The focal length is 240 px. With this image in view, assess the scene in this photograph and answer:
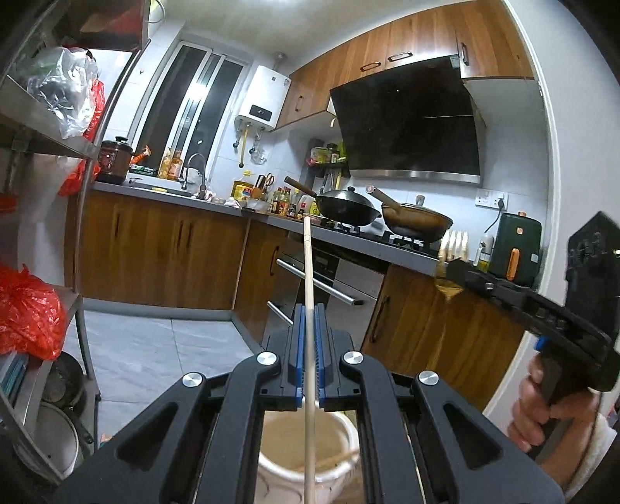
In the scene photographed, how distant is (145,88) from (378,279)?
2.00 meters

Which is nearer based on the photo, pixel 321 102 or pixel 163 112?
pixel 321 102

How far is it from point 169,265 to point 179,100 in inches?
57.21

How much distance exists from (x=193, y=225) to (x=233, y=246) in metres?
0.30

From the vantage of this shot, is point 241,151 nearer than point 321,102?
No

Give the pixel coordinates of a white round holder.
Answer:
(345, 465)

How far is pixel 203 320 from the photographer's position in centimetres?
147.8

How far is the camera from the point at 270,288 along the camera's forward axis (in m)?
1.20

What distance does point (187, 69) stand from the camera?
1.46 metres

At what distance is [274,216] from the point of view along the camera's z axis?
1.19m

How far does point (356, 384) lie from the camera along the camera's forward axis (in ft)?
0.23

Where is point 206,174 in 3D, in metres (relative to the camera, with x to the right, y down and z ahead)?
(-0.844, -0.673, 1.809)

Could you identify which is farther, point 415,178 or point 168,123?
point 168,123

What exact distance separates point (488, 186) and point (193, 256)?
166.1cm

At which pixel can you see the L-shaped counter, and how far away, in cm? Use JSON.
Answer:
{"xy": [348, 241], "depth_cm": 76.9}

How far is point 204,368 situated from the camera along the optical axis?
102.9 centimetres

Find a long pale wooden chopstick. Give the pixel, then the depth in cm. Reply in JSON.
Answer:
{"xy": [308, 263], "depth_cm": 15.5}

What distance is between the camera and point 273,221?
1.20m

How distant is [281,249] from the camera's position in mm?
1156

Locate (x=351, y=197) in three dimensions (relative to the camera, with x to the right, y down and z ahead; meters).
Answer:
(0.221, -0.281, 1.149)
